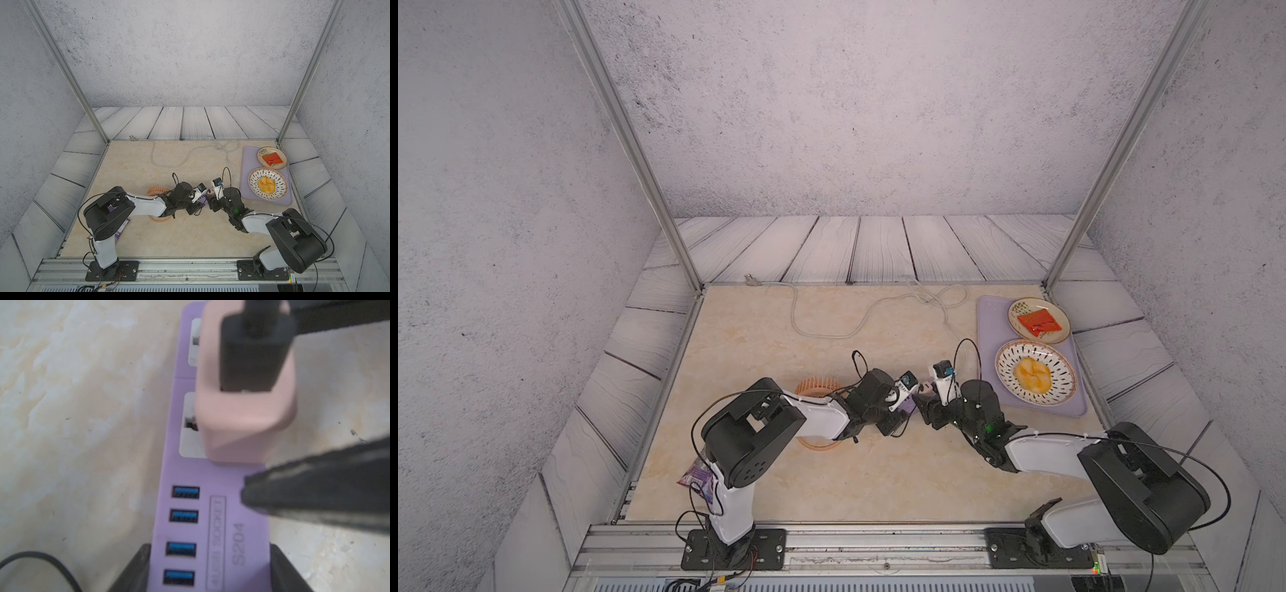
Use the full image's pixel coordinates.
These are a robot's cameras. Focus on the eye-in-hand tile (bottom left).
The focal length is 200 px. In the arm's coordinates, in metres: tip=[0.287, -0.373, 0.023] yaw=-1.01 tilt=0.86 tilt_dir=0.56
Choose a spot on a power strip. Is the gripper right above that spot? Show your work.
Power strip: pixel (219, 525)
Spot straight below the gripper: (199, 542)
Gap right in the picture ≈ 0.008 m
Gap up in the picture ≈ 0.008 m
Picture right, in the arm's axes = (cos(yaw), sin(yaw)) = (cos(-1.01), sin(-1.01)) = (0.532, -0.847)
Picture up, in the arm's axes = (-sin(yaw), cos(yaw)) = (0.847, 0.532)
Move = gap right × picture right + gap up × picture up = 0.008 × (0.532, -0.847) + 0.008 × (0.847, 0.532) = (0.011, -0.003) m
Target = tip + move = (0.287, -0.373) + (0.011, -0.003) = (0.298, -0.376) m
Length of the move = √(0.011² + (-0.003)²) = 0.011 m
Lined up (within 0.02 m)? 0.011 < 0.02, so yes
